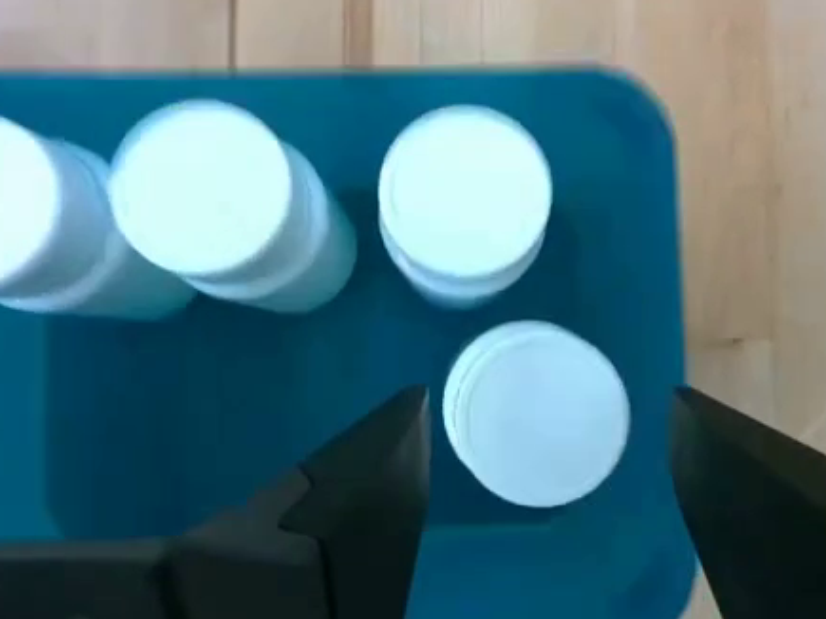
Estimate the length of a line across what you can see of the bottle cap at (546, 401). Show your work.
Actual size: about 3.6 cm
Edges: (473, 475), (599, 349)
Size in the image = sqrt((599 - 473)^2 + (475 - 349)^2) = 178 px
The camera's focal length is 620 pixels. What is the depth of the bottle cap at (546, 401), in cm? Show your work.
Depth = focal length * actual size / size in the image = 620 * 3.6 / 178 = 12.5 cm
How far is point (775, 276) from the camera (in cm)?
20.6
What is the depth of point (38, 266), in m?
0.121
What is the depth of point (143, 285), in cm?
15.2
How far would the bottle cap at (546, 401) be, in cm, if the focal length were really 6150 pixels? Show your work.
Depth = focal length * actual size / size in the image = 6150 * 3.6 / 178 = 124.4 cm
